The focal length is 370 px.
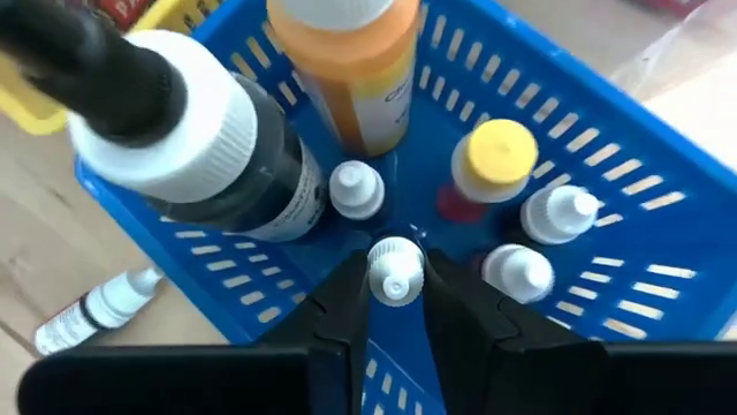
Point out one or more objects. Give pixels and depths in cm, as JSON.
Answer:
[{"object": "dark bottle", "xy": [219, 150], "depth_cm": 6.1}, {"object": "blue tray", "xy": [599, 173], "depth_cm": 11.7}, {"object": "small white-capped bottle", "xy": [396, 273], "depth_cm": 9.4}, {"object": "orange bottle", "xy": [358, 69], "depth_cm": 8.4}]

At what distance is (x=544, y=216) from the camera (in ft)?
0.353

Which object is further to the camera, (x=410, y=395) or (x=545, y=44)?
(x=410, y=395)

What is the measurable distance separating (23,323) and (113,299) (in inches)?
2.14

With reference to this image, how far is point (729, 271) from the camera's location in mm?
89

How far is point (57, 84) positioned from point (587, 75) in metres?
0.109

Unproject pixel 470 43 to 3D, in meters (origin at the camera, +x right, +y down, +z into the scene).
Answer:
(0.032, -0.050, 0.114)

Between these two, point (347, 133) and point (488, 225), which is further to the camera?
point (488, 225)

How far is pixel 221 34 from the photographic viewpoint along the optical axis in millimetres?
108

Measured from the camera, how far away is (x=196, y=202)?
0.071 m

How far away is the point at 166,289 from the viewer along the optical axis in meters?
0.153

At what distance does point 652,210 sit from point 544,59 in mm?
58

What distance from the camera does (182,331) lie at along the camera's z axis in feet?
0.493

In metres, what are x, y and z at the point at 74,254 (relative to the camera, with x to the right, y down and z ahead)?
(-0.125, 0.020, 0.159)

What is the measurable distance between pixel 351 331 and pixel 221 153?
0.038 metres

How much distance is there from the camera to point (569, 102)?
0.341 feet

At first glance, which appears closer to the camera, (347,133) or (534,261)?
(534,261)

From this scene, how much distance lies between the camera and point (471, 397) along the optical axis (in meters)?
0.068
